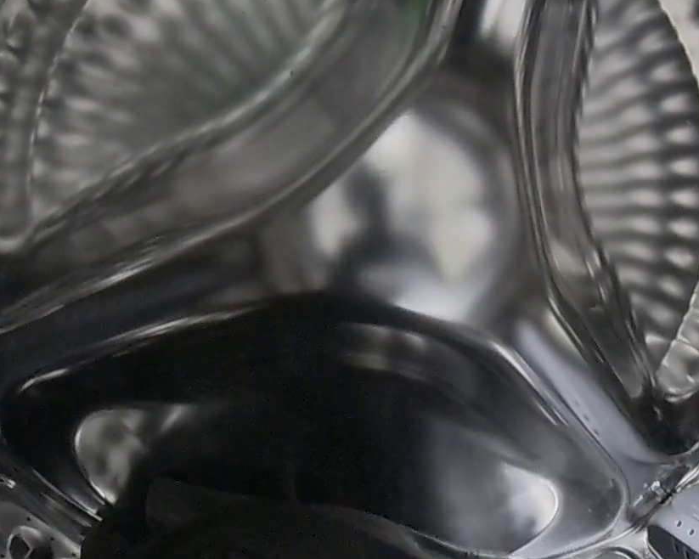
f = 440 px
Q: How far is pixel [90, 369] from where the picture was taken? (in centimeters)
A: 20.4 cm
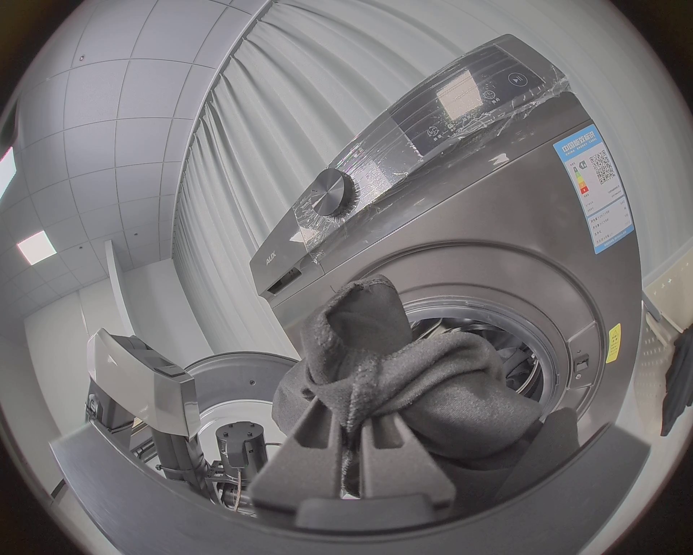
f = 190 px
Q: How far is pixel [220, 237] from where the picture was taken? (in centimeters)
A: 148.9 cm
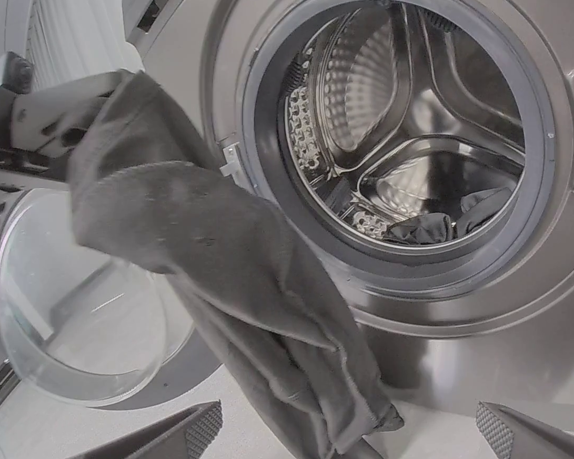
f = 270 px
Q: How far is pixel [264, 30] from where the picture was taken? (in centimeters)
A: 25.2 cm
